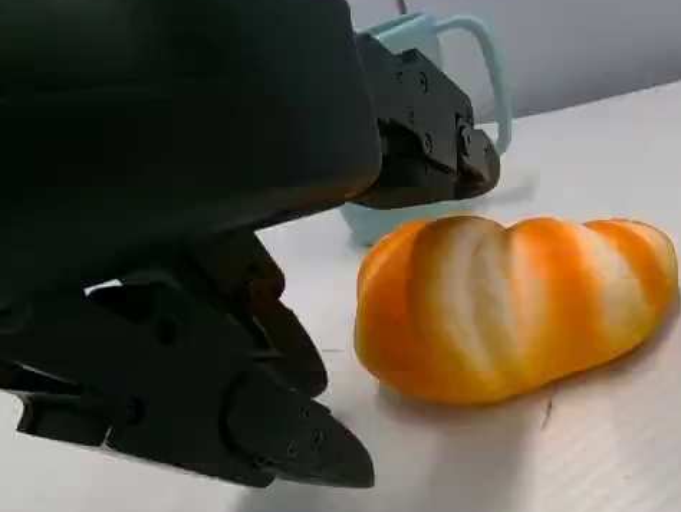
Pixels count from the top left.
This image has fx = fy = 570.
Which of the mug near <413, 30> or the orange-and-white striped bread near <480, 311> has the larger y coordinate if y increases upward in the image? the mug
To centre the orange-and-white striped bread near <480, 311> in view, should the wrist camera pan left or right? right
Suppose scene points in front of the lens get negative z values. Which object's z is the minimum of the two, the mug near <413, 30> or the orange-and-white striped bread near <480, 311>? the mug
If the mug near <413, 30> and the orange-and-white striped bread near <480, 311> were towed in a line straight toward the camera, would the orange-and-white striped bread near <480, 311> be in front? yes
